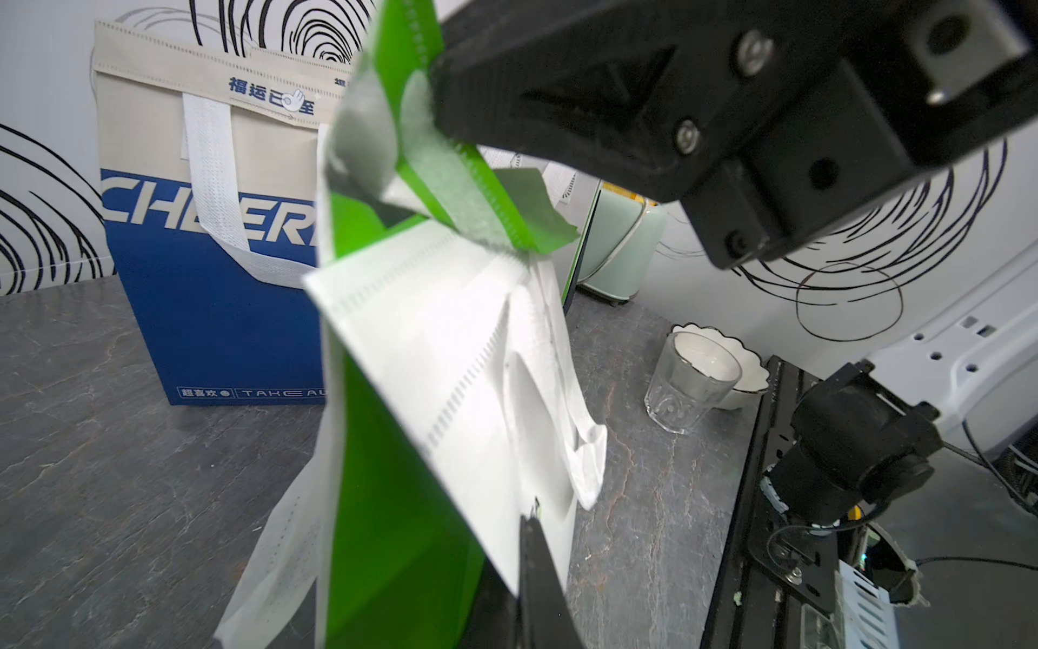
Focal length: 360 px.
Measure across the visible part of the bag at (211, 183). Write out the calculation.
Physical size ≈ 26.2 cm
Edge pixels: (198, 404), (219, 52)
Size in the image = √((219 - 198)² + (404 - 52)²) = 353 px
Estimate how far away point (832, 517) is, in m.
0.337
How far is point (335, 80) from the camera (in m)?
0.363
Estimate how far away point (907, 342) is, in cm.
28.9
